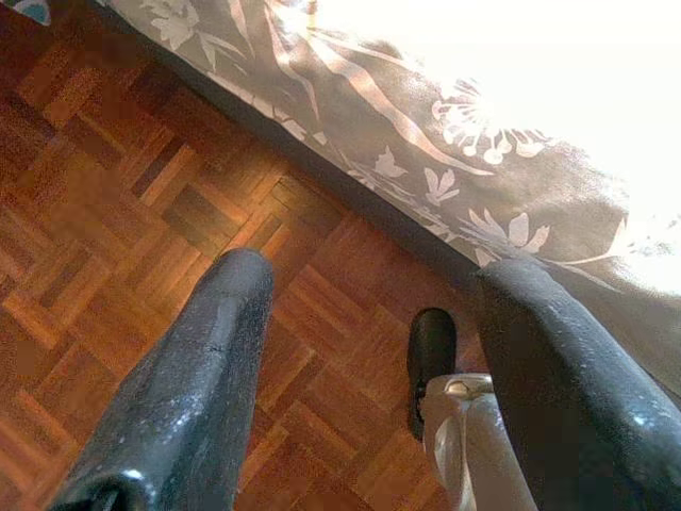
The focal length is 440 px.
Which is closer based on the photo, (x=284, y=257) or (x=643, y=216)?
(x=643, y=216)

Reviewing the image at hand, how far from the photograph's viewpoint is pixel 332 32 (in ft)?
0.970

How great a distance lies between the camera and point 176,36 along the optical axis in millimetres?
446

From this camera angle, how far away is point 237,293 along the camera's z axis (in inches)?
3.07

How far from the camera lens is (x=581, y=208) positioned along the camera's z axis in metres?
0.270

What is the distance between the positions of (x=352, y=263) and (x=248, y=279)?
0.623m

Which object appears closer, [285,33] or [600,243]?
[600,243]

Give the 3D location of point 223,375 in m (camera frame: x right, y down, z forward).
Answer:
(-0.017, 0.018, 0.062)

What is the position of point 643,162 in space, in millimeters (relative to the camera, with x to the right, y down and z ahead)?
(178, -54, 254)

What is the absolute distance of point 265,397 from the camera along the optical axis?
70.1 centimetres

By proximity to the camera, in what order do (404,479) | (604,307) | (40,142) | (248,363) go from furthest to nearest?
(40,142)
(404,479)
(604,307)
(248,363)

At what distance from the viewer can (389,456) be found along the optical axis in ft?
2.236

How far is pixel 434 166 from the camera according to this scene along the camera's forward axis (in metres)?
0.310

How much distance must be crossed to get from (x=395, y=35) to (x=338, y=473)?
25.12 inches

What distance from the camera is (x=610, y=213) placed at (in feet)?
0.865

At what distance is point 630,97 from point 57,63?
0.906 meters

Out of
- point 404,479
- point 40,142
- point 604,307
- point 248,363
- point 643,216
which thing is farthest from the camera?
point 40,142

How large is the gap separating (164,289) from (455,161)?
594mm

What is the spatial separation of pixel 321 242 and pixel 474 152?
17.59 inches

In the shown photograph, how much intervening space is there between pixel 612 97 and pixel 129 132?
2.464ft

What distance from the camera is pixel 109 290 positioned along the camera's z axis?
29.14 inches

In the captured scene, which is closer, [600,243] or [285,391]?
[600,243]

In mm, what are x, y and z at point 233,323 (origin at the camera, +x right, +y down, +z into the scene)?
(-18, 11, 70)
